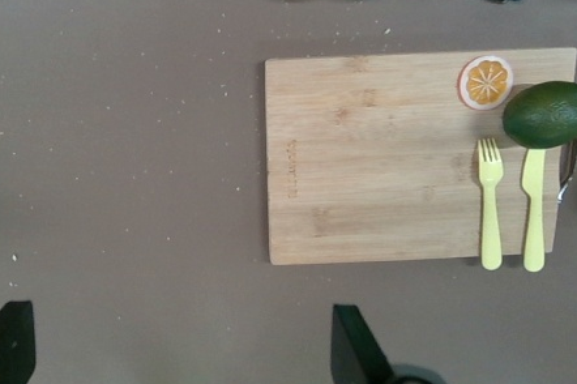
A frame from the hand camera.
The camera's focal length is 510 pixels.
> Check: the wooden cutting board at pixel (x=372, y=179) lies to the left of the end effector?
no
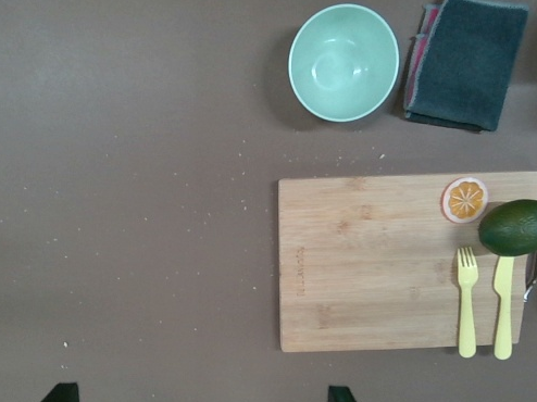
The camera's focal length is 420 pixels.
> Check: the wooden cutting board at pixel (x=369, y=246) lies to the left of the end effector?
no
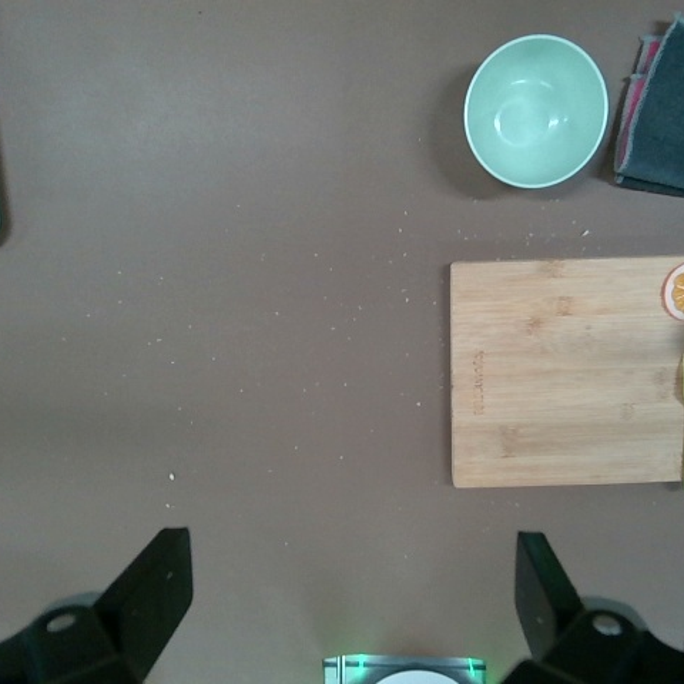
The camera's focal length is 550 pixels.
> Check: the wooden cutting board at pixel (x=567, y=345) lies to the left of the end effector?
no
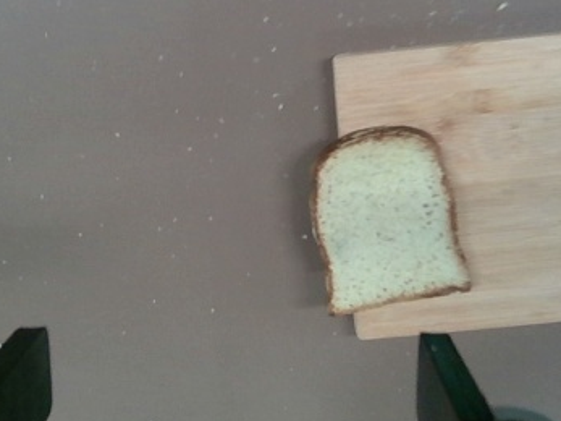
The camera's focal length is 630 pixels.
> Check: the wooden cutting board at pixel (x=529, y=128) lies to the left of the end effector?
no
